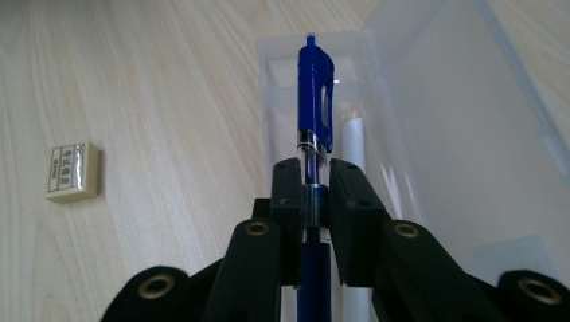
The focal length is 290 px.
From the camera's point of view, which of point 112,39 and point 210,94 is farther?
point 112,39

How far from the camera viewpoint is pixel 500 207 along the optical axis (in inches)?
4.16

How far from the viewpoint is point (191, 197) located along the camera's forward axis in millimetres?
171

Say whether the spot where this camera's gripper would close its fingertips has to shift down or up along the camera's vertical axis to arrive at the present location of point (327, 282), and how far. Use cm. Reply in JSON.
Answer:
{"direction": "down", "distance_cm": 2.8}

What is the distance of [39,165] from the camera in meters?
0.18

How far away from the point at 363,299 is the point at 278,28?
0.634 feet

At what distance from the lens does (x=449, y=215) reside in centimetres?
15.3

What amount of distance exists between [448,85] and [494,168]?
1.66 inches

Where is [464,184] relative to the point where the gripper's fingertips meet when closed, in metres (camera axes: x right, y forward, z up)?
(0.066, 0.009, -0.003)

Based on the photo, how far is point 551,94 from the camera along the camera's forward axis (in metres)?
0.20

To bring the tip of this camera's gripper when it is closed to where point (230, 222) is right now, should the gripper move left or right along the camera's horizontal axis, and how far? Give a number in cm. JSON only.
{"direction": "left", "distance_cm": 3.9}

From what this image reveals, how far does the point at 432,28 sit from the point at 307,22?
0.371 ft

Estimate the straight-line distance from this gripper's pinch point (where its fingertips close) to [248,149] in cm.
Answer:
7.9

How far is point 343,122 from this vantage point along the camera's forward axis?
0.19 meters

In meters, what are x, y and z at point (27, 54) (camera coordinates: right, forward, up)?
(-0.189, 0.214, 0.079)

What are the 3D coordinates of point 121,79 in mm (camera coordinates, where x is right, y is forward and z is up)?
(-115, 205, 57)

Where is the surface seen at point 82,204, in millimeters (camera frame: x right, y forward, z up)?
(-118, 169, -26)

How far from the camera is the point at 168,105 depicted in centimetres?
19.6

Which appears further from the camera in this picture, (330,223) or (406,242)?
(330,223)

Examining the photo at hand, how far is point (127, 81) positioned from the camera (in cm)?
20.4

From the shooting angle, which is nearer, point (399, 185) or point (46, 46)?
point (399, 185)

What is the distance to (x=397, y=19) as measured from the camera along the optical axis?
16.4 centimetres

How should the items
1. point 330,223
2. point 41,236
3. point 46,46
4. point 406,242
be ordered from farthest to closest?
point 46,46, point 41,236, point 330,223, point 406,242

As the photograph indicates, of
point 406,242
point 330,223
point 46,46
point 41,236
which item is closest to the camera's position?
point 406,242

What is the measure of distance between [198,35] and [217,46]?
19 millimetres

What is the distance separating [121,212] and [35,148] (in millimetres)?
76

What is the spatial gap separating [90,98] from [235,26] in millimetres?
116
